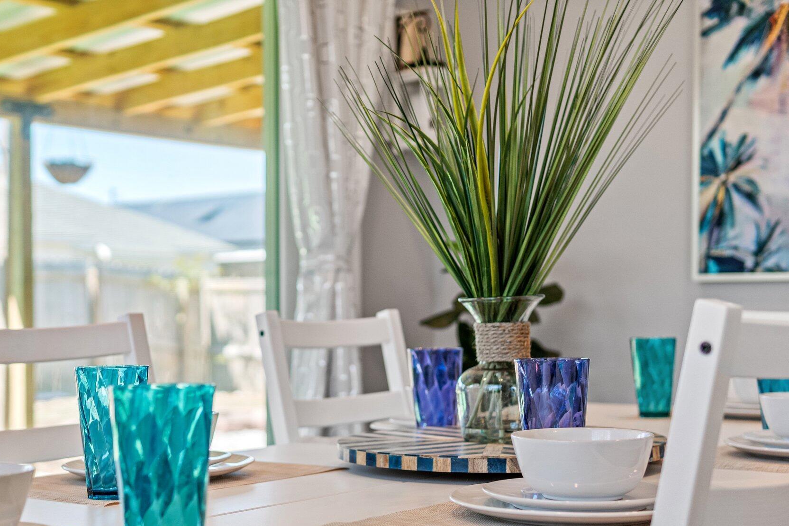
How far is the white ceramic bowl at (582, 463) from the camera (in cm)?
136.2
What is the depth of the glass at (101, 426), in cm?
149.1
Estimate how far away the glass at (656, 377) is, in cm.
251.8
